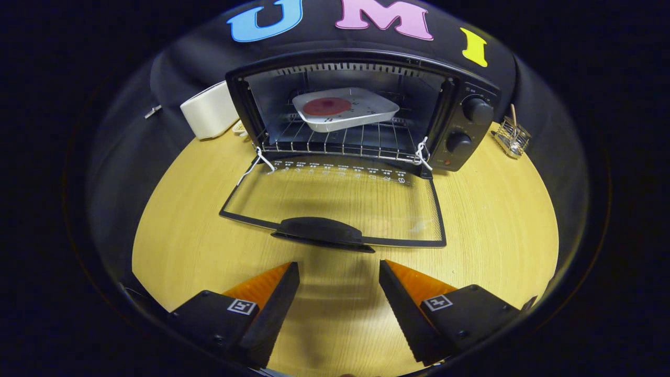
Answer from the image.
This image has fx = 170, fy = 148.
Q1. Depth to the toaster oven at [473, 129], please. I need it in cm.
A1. 15.1 centimetres.

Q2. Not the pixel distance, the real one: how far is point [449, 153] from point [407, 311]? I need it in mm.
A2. 222 millimetres.

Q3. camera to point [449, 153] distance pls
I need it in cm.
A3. 19.6 centimetres.

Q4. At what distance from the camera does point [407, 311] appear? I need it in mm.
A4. 72 millimetres.

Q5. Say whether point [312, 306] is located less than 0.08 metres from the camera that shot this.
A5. No.

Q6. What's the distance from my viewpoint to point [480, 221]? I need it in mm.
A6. 195 millimetres.

